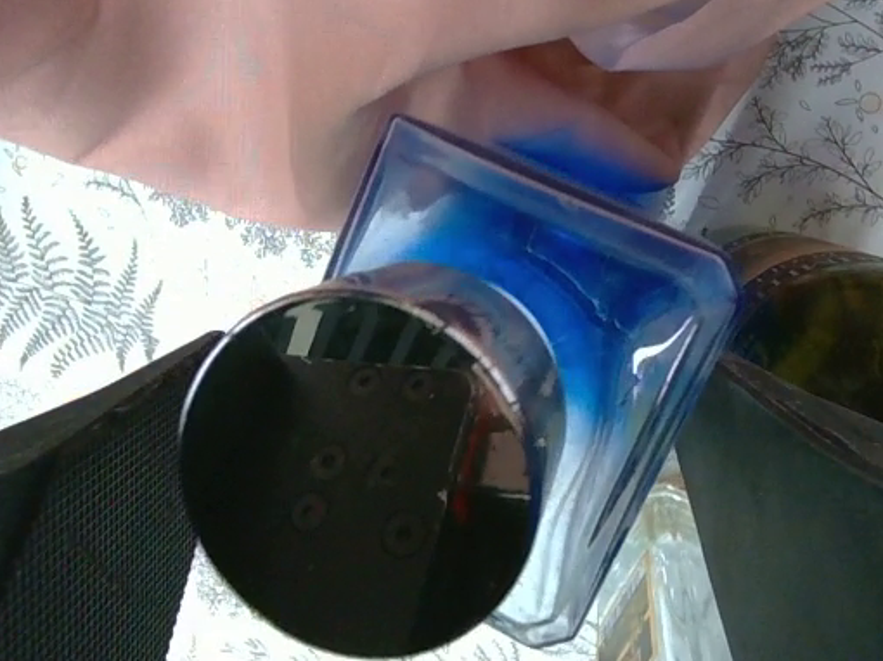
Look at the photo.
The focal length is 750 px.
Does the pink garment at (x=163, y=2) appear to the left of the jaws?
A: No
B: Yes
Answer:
B
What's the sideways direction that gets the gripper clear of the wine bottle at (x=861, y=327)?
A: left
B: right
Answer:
A
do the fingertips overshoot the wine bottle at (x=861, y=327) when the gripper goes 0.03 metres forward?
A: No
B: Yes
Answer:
B
